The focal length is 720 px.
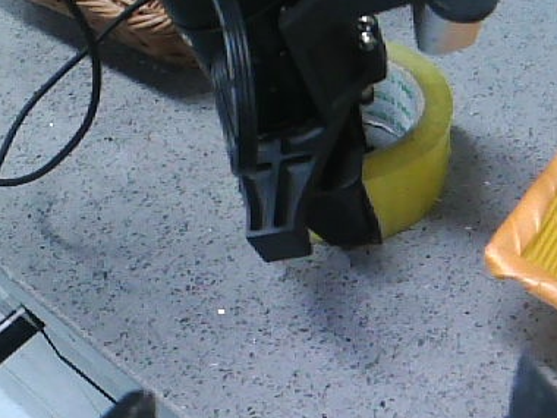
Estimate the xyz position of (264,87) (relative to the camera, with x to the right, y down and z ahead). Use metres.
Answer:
(-0.005, -0.047, 0.283)

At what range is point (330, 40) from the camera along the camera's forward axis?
0.274 metres

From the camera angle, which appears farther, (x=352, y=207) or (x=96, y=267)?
(x=96, y=267)

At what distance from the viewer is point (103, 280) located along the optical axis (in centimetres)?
37.4

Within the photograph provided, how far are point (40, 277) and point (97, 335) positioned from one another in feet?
0.166

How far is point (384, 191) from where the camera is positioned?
0.343m

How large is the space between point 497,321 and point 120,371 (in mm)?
178

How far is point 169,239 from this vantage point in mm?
387

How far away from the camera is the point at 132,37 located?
0.448 meters

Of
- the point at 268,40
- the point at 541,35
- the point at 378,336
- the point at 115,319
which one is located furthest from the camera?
the point at 541,35

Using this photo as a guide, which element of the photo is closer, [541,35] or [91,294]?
[91,294]

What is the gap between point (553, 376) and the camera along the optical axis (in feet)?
1.021

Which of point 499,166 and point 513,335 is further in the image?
point 499,166

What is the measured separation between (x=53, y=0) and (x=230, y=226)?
0.202 meters

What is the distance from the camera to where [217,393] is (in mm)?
325

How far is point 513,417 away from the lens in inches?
4.21

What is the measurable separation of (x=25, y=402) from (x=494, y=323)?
1151 millimetres

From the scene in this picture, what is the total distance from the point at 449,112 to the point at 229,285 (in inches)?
5.53

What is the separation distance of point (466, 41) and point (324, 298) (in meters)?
0.142

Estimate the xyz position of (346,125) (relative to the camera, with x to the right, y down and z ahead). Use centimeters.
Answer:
(2.8, -3.5, 29.9)

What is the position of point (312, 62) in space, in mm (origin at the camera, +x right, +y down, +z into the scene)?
(13, -54, 271)

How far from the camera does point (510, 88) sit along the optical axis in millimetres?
438

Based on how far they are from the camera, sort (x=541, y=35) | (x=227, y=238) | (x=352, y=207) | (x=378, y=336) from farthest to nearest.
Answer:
1. (x=541, y=35)
2. (x=227, y=238)
3. (x=378, y=336)
4. (x=352, y=207)
